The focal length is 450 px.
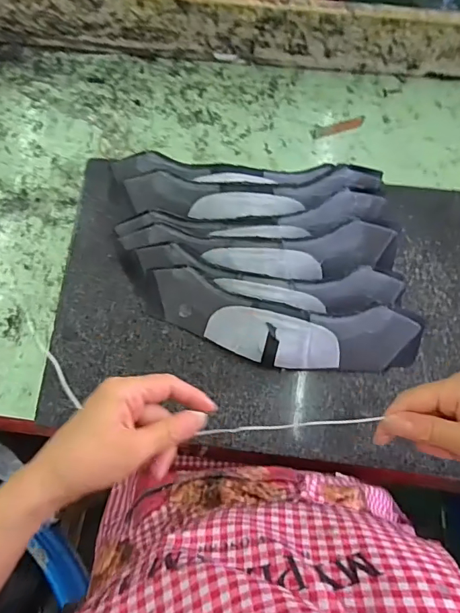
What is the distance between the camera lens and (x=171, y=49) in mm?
631

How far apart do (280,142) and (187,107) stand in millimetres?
140

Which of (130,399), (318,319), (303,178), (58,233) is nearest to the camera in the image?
(130,399)

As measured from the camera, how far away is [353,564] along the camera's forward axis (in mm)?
245

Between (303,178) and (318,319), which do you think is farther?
(303,178)

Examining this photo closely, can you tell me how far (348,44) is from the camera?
587mm

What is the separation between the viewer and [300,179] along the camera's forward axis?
51.8cm

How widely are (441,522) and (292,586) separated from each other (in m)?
1.15

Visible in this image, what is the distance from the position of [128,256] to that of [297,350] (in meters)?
0.23

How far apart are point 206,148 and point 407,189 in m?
0.27

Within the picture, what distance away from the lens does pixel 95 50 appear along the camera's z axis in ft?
2.15

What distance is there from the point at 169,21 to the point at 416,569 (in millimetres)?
648

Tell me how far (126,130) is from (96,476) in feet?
1.61

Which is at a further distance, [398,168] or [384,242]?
[398,168]

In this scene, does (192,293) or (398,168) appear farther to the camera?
(398,168)

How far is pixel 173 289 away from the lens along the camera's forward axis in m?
0.52

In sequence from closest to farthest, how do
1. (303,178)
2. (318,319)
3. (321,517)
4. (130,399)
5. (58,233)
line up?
(321,517), (130,399), (318,319), (303,178), (58,233)

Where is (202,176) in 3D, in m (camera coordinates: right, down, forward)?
(-0.033, -0.156, 0.540)

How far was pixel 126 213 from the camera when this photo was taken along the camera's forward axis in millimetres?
563

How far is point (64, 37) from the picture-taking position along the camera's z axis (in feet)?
2.11

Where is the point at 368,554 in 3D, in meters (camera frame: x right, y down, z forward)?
(0.076, 0.137, 0.249)

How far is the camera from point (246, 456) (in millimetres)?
597

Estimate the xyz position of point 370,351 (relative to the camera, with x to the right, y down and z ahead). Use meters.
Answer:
(0.157, 0.050, 0.504)
